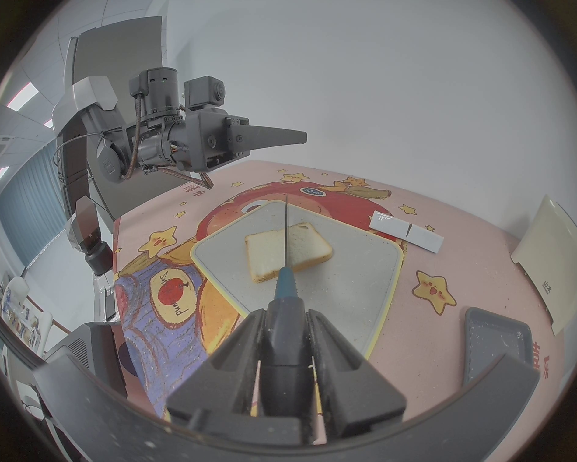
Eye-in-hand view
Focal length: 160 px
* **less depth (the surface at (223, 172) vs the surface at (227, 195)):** the surface at (227, 195)
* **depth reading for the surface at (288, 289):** 8.4 centimeters
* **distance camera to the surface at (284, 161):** 58.1 centimeters
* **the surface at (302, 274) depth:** 17.7 centimeters
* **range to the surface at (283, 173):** 48.3 centimeters
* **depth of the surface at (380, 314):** 13.0 centimeters
